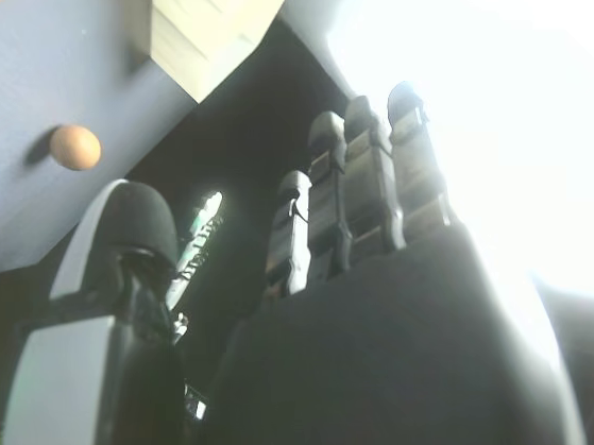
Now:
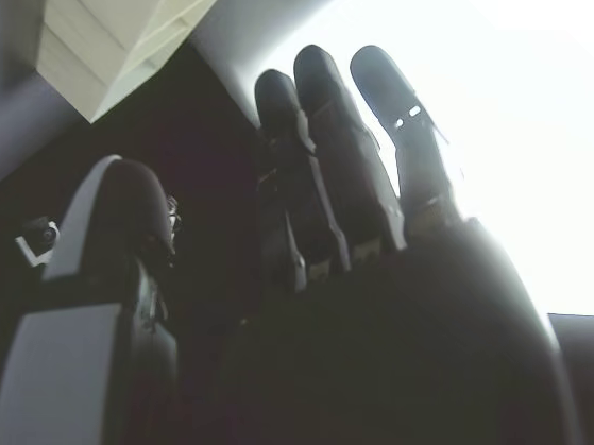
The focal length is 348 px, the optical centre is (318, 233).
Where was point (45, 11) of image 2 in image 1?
out of view
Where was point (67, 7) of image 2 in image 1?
out of view
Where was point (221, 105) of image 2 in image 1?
[314, 80]
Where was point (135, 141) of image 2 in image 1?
[238, 125]
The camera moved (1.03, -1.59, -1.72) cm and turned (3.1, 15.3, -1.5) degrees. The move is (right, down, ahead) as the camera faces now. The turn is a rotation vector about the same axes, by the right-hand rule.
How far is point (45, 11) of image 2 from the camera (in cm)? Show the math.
Match in image 1: out of view, so can't triangulate
Depth by eye ≈ 28.6 cm
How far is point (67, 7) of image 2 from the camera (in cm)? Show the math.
Match in image 1: out of view, so can't triangulate
Depth by eye ≈ 26.9 cm
